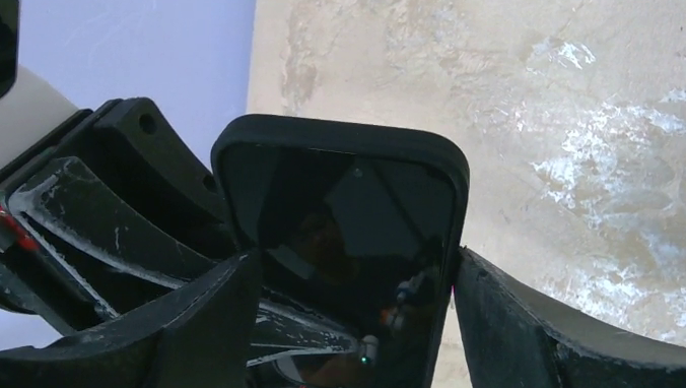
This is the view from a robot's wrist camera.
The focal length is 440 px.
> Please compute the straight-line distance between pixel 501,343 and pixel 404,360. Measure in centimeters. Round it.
My estimate is 9 cm.
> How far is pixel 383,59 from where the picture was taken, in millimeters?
428 mm.
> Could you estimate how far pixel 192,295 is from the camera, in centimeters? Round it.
I'd estimate 10 cm.
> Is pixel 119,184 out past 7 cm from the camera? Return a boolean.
True
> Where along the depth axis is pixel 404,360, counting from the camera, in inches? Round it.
7 in.
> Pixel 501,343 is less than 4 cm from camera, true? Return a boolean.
False
